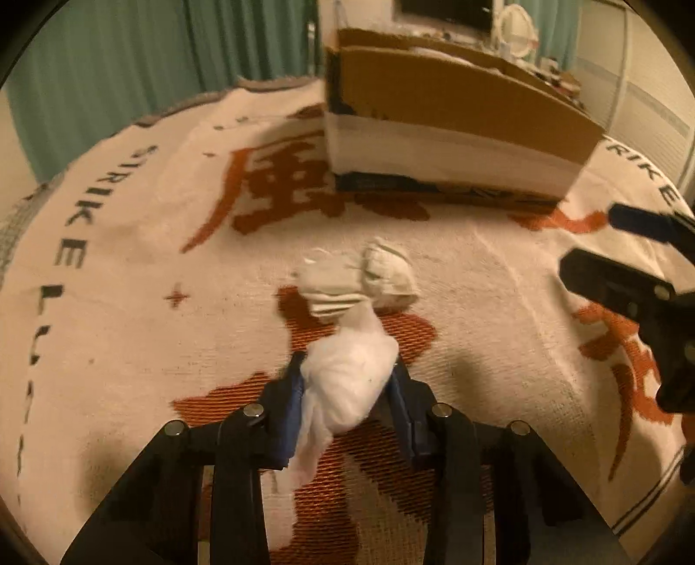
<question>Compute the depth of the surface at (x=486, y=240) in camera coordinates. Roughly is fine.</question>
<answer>The surface at (x=486, y=240) sits about 16 centimeters away.</answer>
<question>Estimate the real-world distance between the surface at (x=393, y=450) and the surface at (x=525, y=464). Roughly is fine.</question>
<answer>Looks like 5 centimeters.</answer>
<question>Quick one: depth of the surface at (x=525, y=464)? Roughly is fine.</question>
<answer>That's 5 centimeters.</answer>
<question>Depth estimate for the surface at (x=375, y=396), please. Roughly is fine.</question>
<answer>Close to 9 centimeters.</answer>
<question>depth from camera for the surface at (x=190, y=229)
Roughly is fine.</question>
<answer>Roughly 17 centimeters.</answer>
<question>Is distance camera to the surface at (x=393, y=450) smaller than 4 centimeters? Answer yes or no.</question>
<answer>No.</answer>
